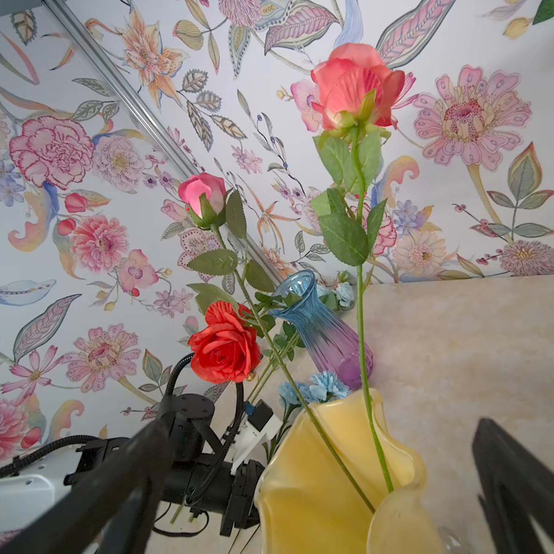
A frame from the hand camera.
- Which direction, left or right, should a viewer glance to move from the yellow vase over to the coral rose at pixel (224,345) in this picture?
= left
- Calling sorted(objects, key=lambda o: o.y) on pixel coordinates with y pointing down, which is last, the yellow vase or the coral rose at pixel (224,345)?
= the yellow vase
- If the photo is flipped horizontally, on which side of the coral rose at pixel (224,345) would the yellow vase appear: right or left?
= left
